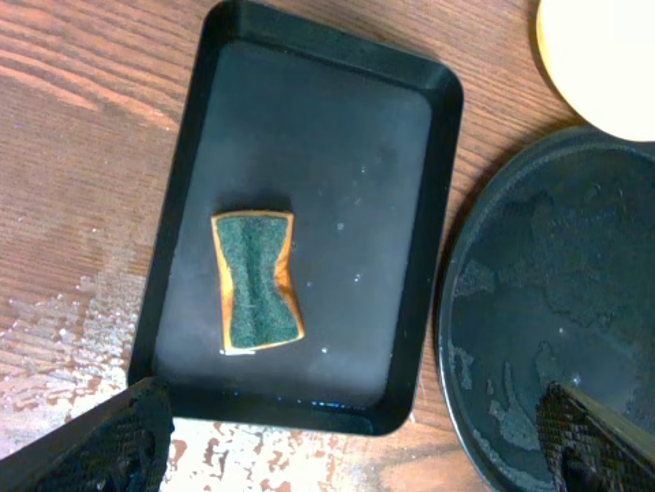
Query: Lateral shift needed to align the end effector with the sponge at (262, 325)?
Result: About 0.063m to the left.
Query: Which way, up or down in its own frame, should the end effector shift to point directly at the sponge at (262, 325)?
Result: It's down in the gripper's frame.
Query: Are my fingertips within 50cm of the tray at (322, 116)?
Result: yes
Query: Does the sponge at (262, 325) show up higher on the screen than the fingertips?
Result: Yes.
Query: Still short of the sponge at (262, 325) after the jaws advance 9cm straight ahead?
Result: yes
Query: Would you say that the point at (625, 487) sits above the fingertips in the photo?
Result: No.
